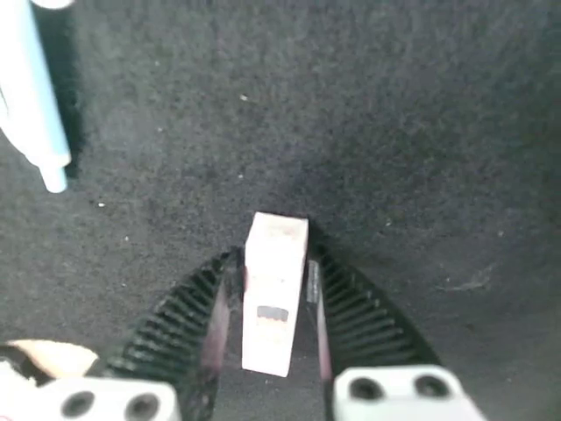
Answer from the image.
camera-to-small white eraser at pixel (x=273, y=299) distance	12.0cm.
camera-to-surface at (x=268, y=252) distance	11.0cm.
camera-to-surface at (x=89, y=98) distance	10.6cm.
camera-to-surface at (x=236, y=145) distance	10.7cm.
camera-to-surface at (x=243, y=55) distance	9.3cm.
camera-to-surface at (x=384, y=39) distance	8.6cm.
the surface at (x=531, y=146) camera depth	9.3cm.
